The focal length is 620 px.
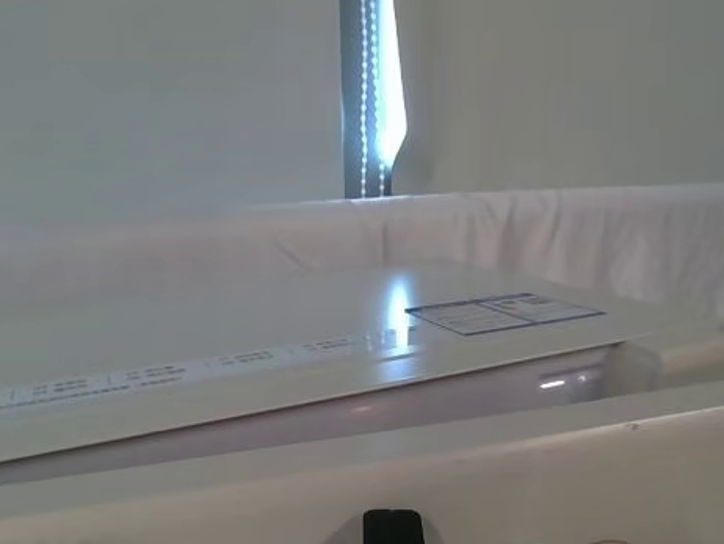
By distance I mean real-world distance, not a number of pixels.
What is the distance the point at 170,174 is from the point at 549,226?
1.389 ft

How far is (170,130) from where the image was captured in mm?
705

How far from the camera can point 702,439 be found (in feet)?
0.64

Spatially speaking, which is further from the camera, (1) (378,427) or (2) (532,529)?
(1) (378,427)

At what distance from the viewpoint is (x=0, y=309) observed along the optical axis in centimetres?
42.5

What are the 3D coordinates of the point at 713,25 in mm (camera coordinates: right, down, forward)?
(512, -358, 923)

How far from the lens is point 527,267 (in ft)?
2.14

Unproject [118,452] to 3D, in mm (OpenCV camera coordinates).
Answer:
(-78, 58, 194)

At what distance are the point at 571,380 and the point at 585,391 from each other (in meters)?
0.01

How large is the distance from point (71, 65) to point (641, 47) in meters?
0.75

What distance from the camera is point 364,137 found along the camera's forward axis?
0.80m

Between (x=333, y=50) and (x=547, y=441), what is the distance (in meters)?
0.67

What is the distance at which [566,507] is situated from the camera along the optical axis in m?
0.18

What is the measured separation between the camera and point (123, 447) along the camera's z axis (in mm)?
196

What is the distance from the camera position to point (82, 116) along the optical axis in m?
0.67

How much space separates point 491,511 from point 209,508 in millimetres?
80

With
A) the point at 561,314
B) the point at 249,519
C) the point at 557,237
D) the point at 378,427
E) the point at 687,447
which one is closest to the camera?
the point at 249,519

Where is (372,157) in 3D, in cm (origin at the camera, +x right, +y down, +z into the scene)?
(1.3, -14.7, 81.1)

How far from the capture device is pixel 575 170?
3.009 feet

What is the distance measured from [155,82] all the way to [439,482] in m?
0.63

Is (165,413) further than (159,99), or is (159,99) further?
(159,99)

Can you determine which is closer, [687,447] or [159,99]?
[687,447]

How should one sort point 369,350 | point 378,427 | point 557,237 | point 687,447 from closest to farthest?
point 687,447, point 378,427, point 369,350, point 557,237
